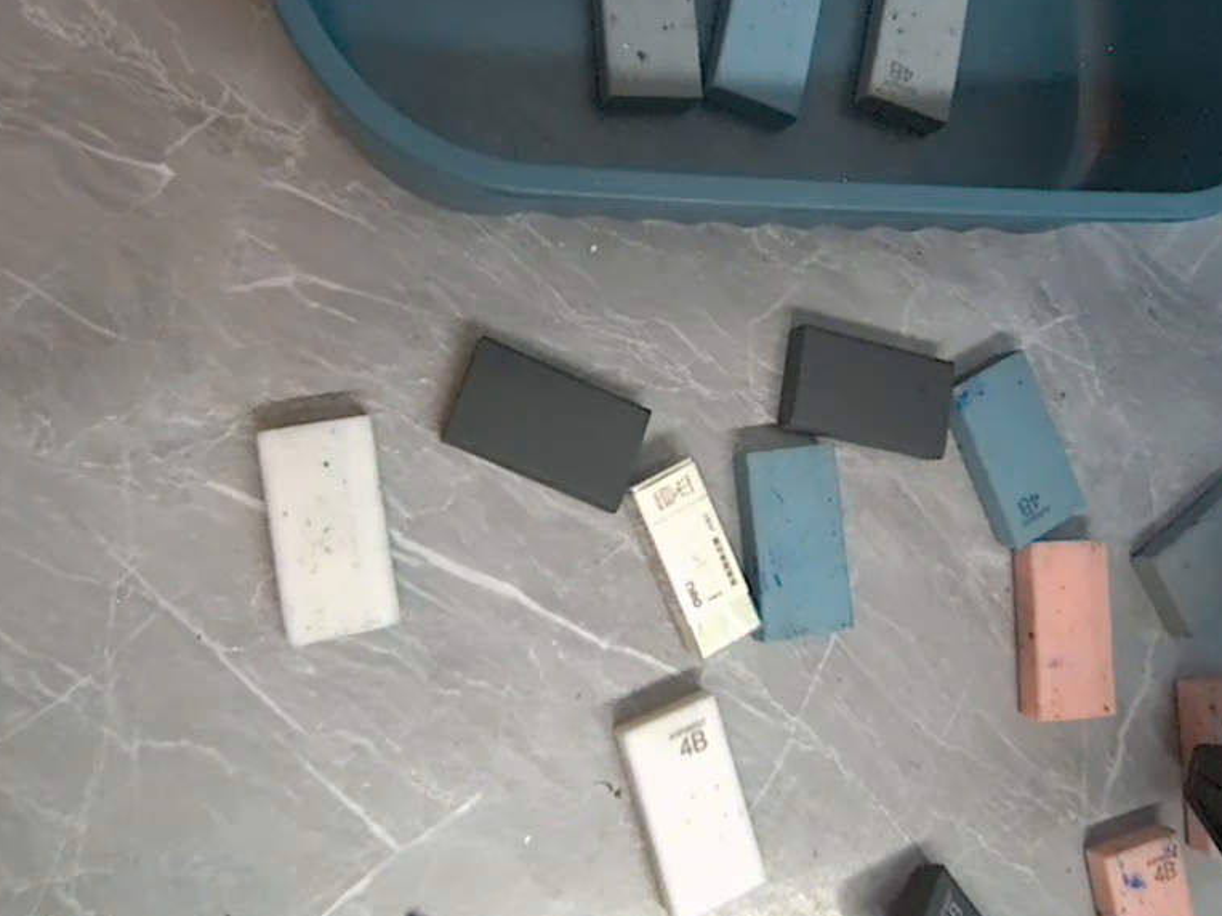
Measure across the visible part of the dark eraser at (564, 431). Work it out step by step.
True size ≈ 4.4 cm
Opposite edges: (461, 387), (636, 462)
Apparent size = √((636 - 461)² + (462 - 387)²) = 190 px
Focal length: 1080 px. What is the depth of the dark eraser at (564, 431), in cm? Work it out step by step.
Distance from the camera = focal length · true size / apparent size = 1080 · 4.4 / 190 = 25.0 cm
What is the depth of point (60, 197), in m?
0.235
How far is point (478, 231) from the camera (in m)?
0.262
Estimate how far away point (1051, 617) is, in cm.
28.7
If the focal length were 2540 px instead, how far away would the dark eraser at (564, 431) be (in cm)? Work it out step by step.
Distance from the camera = focal length · true size / apparent size = 2540 · 4.4 / 190 = 58.8 cm
